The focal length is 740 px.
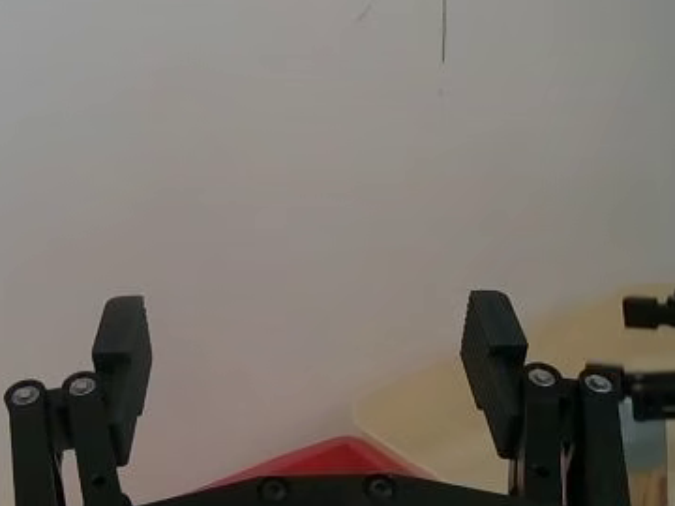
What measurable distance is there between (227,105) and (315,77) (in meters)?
0.071

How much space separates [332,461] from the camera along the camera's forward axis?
523 mm

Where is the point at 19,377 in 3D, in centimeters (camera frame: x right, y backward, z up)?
(-19.9, -44.8, -7.8)

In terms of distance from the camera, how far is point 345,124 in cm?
54.5

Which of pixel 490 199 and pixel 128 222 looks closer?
pixel 128 222

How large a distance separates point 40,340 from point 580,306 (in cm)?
48.5

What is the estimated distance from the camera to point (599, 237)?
2.353 ft

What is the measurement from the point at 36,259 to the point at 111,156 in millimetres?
79

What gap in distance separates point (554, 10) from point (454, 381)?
32.4 centimetres

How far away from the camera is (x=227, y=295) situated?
0.513 meters

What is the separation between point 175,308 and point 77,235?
82 mm

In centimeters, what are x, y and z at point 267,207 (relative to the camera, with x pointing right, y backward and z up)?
(-5.0, -51.8, 3.2)

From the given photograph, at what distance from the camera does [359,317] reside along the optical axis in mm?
575

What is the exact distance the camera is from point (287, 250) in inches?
20.97

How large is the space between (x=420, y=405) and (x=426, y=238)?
0.132 meters

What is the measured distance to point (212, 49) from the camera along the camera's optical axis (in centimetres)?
48.0

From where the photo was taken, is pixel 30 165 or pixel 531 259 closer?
pixel 30 165

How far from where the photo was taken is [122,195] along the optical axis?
1.532ft

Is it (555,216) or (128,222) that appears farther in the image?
(555,216)

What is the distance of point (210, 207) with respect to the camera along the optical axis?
49.8 centimetres

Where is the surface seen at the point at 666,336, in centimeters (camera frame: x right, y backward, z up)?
(27.7, -64.2, -7.1)
